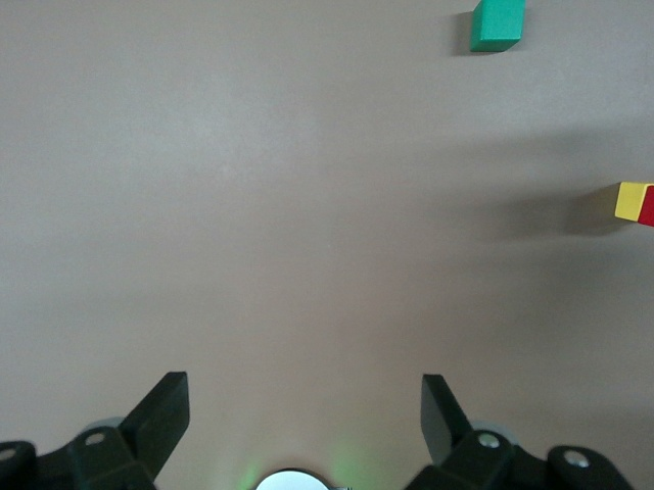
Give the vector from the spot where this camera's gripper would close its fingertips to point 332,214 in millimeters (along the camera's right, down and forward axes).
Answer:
(14, -113, 425)

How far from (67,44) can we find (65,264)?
33.4 cm

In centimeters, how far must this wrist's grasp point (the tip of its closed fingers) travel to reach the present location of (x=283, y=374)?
51.4

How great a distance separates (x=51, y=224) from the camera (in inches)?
24.70

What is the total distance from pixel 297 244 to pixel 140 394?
392 mm

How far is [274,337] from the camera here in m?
0.640

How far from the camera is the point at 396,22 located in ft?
1.728

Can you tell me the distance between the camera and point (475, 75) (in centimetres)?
53.3

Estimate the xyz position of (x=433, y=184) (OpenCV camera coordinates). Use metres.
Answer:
(0.149, -0.094, 0.569)

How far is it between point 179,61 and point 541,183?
0.541 metres

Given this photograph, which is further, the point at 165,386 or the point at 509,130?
the point at 509,130

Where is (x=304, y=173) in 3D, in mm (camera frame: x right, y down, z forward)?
(-38, -112, 579)

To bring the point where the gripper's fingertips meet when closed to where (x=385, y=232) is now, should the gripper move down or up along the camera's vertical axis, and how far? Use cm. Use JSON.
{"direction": "up", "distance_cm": 8.8}

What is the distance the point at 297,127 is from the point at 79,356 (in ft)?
1.773

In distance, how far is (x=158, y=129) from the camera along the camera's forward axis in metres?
0.582

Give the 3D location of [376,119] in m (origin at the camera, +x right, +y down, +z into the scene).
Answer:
(0.065, -0.182, 0.555)

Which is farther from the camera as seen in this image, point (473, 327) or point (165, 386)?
point (473, 327)

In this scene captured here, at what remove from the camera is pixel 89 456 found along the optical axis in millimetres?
99

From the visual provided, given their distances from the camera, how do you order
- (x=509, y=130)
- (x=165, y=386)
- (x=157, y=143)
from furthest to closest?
(x=157, y=143) > (x=509, y=130) > (x=165, y=386)

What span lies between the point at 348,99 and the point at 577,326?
0.481m

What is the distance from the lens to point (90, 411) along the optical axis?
700 millimetres

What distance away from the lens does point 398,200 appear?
577 millimetres

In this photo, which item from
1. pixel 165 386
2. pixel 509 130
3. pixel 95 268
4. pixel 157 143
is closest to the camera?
pixel 165 386

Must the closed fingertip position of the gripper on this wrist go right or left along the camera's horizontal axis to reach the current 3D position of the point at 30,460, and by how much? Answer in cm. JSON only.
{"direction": "left", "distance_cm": 6.7}

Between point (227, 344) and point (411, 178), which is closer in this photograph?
point (411, 178)

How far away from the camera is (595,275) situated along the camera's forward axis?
578 mm

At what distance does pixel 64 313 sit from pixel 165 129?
36.0 cm
